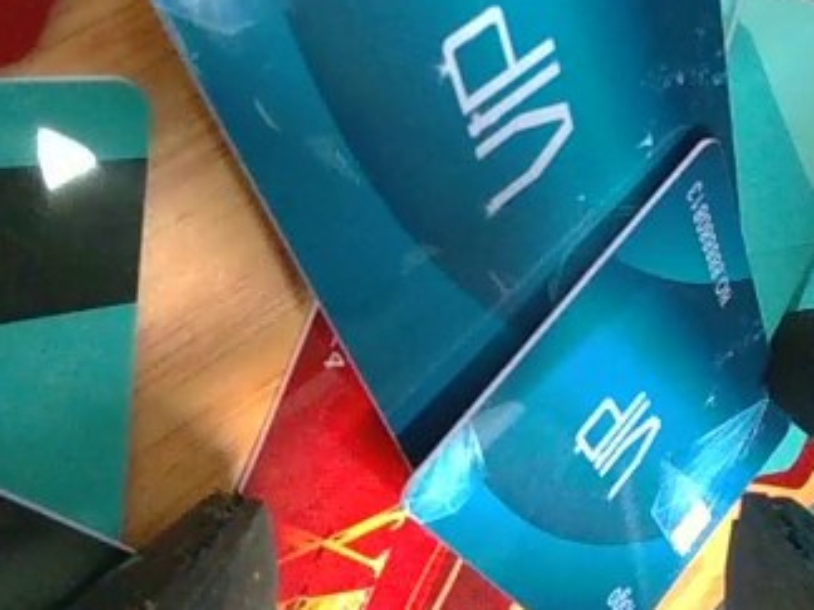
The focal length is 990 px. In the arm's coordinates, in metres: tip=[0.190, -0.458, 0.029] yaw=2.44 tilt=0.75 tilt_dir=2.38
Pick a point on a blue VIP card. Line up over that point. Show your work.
Blue VIP card: pixel (581, 483)
Going straight down, the gripper lands at: (423, 484)
Offset right in the picture ~ 0.026 m
Offset up in the picture ~ -0.016 m
Picture right, in the arm's axes = (cos(yaw), sin(yaw)) = (cos(2.44), sin(2.44)) = (-0.764, 0.645)
Picture up, in the arm's axes = (-sin(yaw), cos(yaw)) = (-0.645, -0.764)
Move = offset right * picture right + offset up * picture up = 0.026 * (-0.764, 0.645) + (-0.016) * (-0.645, -0.764) = (-0.010, 0.029) m
New position = tip + move = (0.190, -0.458) + (-0.010, 0.029) = (0.180, -0.429) m
Distance to move = sqrt((-0.010)**2 + 0.029**2) = 0.031 m
Lined up to begin with (within 0.02 m)? 0.031 >= 0.02, so no
